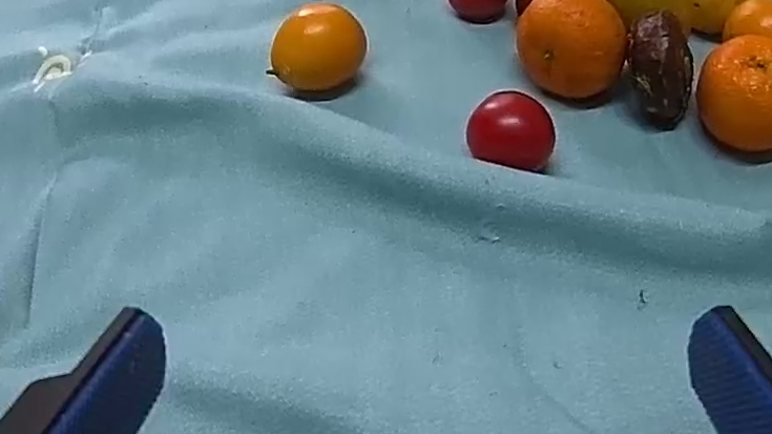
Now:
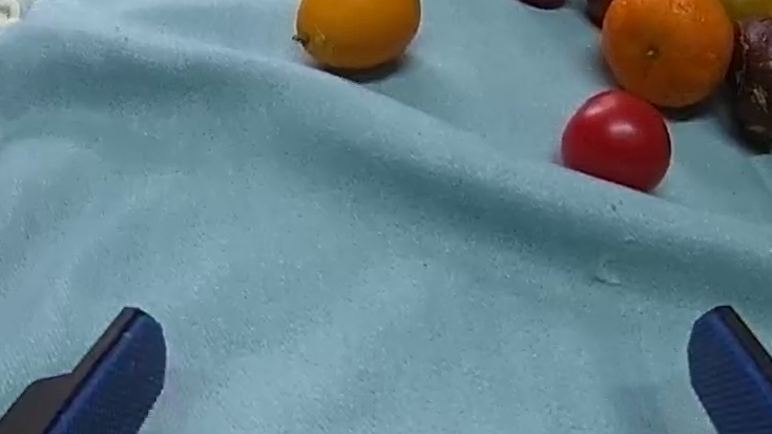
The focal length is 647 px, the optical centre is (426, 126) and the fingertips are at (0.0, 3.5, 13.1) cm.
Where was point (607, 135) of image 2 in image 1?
[498, 127]
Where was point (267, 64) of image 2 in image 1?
[247, 94]
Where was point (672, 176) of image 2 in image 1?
[564, 156]
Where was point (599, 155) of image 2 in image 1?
[492, 143]
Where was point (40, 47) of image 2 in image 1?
[86, 94]
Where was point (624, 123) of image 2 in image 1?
[512, 117]
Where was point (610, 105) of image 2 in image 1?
[503, 102]
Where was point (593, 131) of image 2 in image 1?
[488, 125]
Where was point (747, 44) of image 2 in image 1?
[634, 39]
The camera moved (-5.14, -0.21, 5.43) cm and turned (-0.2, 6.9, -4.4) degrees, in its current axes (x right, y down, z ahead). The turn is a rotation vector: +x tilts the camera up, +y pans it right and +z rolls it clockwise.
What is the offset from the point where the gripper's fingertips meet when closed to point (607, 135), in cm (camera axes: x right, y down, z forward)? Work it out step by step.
Match in image 1: (498, 127)
Lens distortion: small
Without the rotation = (498, 127) rotated by (0.2, -6.9, 4.4) degrees = (420, 127)
Disparity in x = 420 − 607 = -187 px
Pixels from centre = 420 − 426 = -6 px
Depth = (focal length × move right − pixels from centre × move ahead) ÷ disparity = (647 × (-5.14) − (-6) × 5.43) ÷ (-187) = (-3325.58 − (-32.58)) ÷ (-187) = -3293 ÷ (-187) = 17.6 cm
Right of the camera ≈ 5.1 cm
Down from the camera ≈ 0.3 cm
Offset = (right, down, depth) − fingertips = (5.1, 0.3, 17.6) − (0.0, 3.5, 13.1) = (5.1, -3.2, 4.5) cm
Between the fingers? no
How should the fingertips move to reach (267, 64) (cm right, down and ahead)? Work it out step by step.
Match in image 1: (247, 94)
Lens distortion: small
Without the rotation = (247, 94) rotated by (0.2, -6.9, 4.4) degrees = (163, 73)
Disparity in x = 163 − 267 = -104 px
Pixels from centre = 163 − 426 = -263 px
Depth = (focal length × move right − pixels from centre × move ahead) ÷ disparity = (647 × (-5.14) − (-263) × 5.43) ÷ (-104) = (-3325.58 − (-1428.09)) ÷ (-104) = -1897.49 ÷ (-104) = 18.2 cm
Right of the camera = (x − centre x) × depth ÷ focal length = (267 − 426) × 18.2 ÷ 647 = -4.5 cm
Down from the camera = (y − centre y) × depth ÷ focal length = (64 − 126) × 18.2 ÷ 647 = -1.7 cm
Offset = (right, down, depth) − fingertips = (-4.5, -1.7, 18.2) − (0.0, 3.5, 13.1) = (-4.5, -5.2, 5.1) cm
Between the fingers? no
